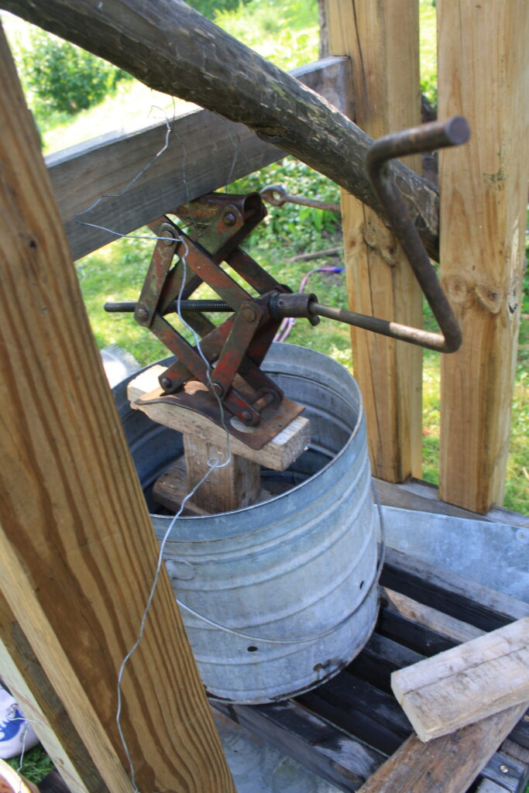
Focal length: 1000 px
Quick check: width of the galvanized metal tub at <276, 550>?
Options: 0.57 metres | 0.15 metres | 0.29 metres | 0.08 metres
0.29 metres
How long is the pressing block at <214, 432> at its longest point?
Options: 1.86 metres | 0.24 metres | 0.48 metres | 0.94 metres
0.24 metres
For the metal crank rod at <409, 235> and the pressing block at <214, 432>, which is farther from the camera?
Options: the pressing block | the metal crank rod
the pressing block
